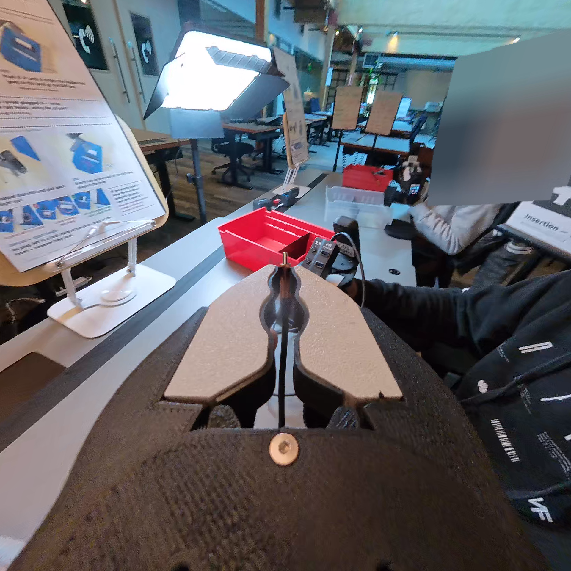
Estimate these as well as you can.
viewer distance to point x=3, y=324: 134.2 cm
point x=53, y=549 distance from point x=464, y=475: 7.6 cm
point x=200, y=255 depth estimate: 74.1 cm
